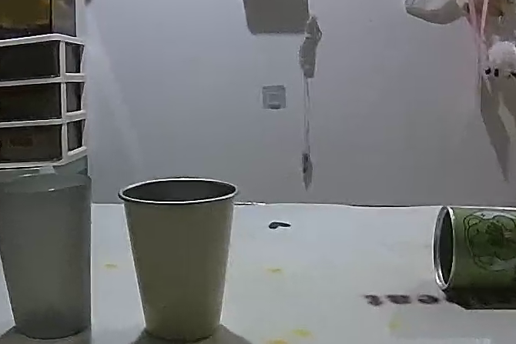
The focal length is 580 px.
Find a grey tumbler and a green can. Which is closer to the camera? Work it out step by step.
Grey tumbler: at (40, 212), depth ≈ 38.0 cm
Green can: at (480, 247), depth ≈ 43.8 cm
Compare the depths: 38.0 < 43.8
Answer: grey tumbler
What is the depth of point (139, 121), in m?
1.387
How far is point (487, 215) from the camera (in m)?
0.450
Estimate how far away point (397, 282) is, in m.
0.506
